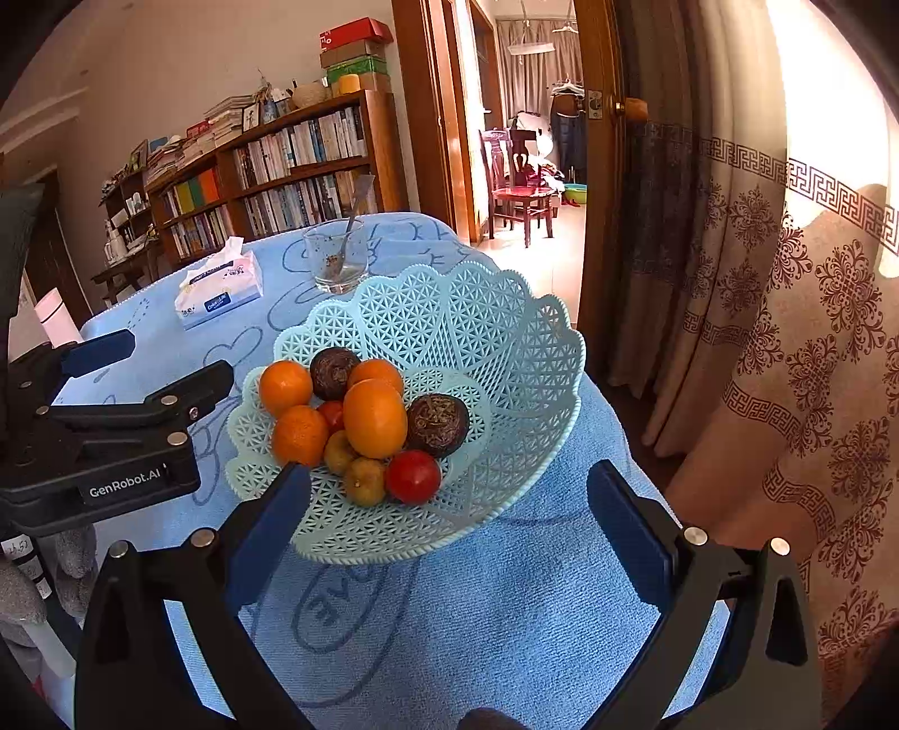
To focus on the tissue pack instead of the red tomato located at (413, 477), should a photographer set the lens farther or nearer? farther
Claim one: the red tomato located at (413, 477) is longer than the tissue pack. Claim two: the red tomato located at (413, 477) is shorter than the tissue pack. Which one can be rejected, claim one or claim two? claim one
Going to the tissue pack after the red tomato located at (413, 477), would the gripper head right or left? left
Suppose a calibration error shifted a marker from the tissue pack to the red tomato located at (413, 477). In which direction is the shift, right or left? right
